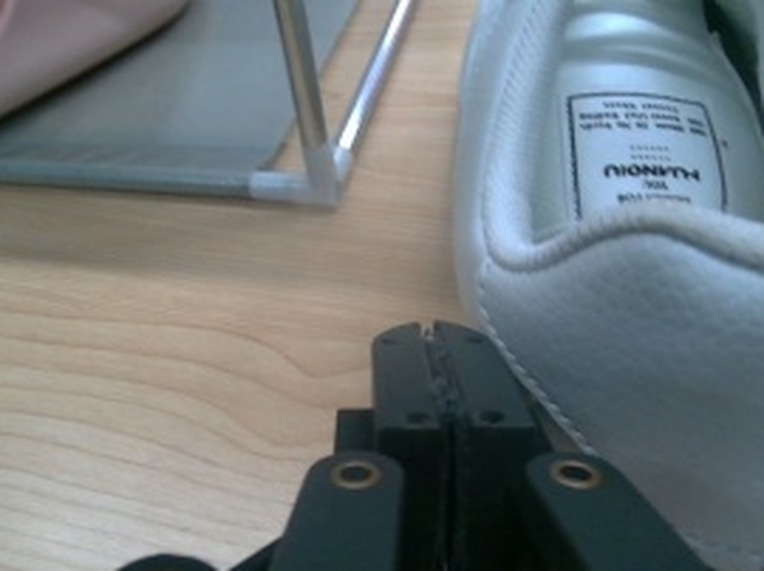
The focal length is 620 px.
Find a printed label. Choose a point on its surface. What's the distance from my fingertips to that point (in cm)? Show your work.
Where the fingertips would meet: at (423, 373), depth ≈ 11.2 cm
Printed label: at (643, 156), depth ≈ 14.3 cm
Ahead = object depth - fingertip depth = 14.3 - 11.2 = 3.1 cm
Right of the fingertips ≈ 5.4 cm
Down from the fingertips ≈ -4.9 cm
Straight-line distance = √(ahead² + right² + down²) = √(3.1² + 5.4² + (-4.9)²) = 7.9 cm
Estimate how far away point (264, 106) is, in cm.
28.6
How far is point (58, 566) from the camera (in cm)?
15.9
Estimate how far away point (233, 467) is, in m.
0.17
